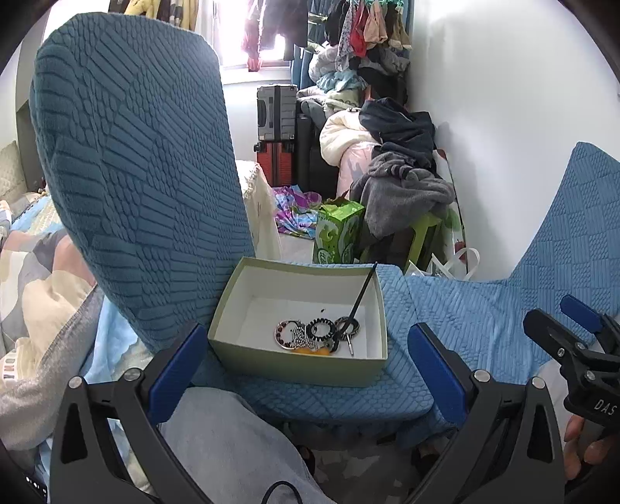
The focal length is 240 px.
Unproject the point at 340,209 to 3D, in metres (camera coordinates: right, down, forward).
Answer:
(0.132, -0.180, 0.915)

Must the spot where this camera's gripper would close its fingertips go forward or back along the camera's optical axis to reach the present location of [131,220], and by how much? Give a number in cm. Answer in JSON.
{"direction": "forward", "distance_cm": 4.1}

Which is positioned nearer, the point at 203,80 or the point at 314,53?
the point at 203,80

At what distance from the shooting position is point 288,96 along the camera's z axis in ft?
4.15

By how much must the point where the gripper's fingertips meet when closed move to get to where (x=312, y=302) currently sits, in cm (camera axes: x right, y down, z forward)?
(1.1, 5.8, 34.0)

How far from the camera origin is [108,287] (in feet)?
0.47

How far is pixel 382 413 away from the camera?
296 mm

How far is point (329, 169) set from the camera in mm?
1452

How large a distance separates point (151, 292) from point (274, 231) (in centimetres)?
75.3

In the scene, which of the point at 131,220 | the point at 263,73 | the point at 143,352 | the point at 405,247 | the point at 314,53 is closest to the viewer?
the point at 131,220

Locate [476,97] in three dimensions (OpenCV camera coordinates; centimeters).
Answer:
(70.0, -65.3, 62.5)

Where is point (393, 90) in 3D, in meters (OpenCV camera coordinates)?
(0.535, -1.027, 1.147)

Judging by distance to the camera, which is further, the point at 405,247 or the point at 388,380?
the point at 405,247

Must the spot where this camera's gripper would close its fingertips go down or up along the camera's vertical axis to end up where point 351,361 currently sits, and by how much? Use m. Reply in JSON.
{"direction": "down", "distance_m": 0.095}

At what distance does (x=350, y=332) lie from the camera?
415 mm

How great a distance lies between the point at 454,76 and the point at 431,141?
40.7 cm

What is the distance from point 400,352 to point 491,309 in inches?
12.21

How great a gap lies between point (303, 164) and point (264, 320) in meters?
1.27

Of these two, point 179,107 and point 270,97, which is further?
point 270,97

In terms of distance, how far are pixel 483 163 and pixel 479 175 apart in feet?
0.18

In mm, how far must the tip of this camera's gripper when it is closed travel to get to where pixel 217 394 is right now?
173

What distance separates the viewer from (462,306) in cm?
46.6

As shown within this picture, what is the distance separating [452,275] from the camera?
795 mm

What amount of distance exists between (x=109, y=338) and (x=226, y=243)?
24.7cm

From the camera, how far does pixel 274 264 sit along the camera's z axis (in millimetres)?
413

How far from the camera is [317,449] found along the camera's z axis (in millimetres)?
628

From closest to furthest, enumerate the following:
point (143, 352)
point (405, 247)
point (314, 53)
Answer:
point (143, 352) < point (405, 247) < point (314, 53)
